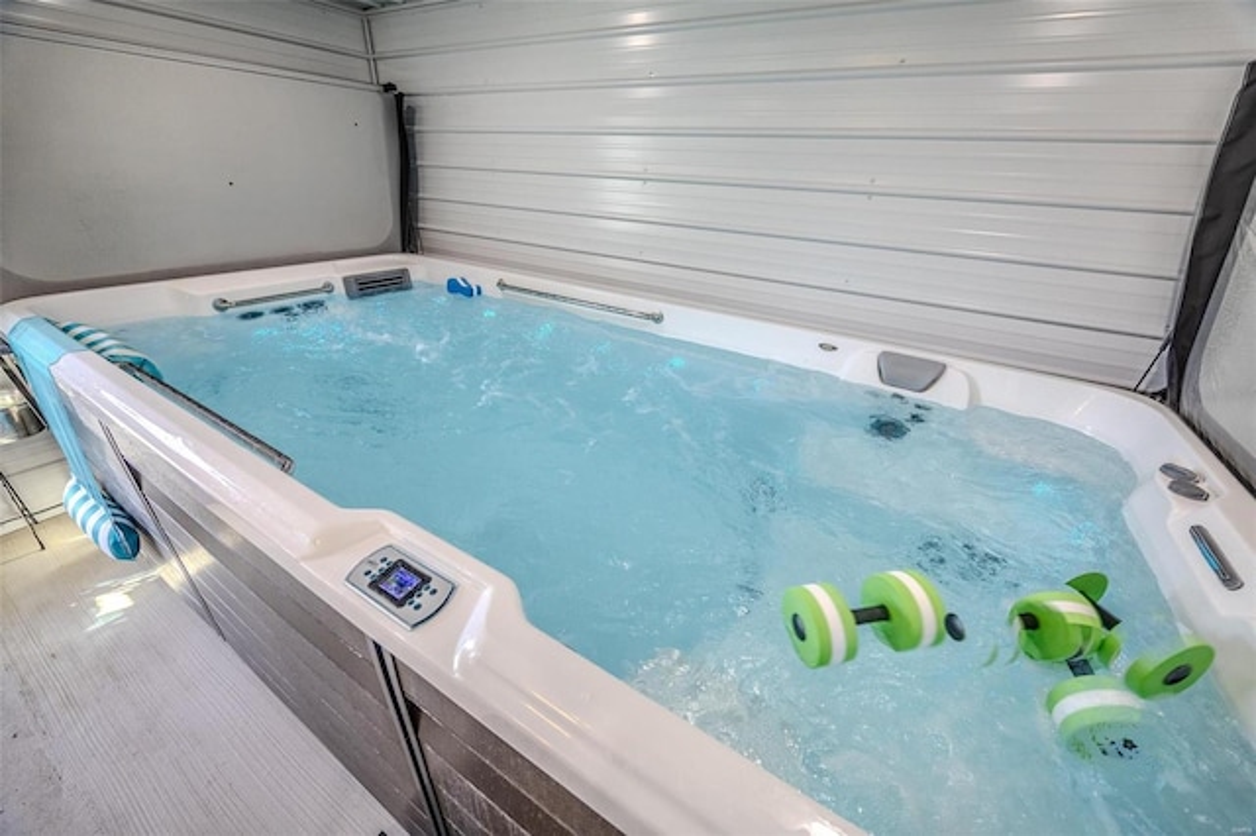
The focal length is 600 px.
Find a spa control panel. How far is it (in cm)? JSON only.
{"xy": [401, 585], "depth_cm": 117.1}
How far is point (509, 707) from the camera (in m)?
0.979
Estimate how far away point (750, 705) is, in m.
1.409
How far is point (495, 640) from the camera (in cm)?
105.8
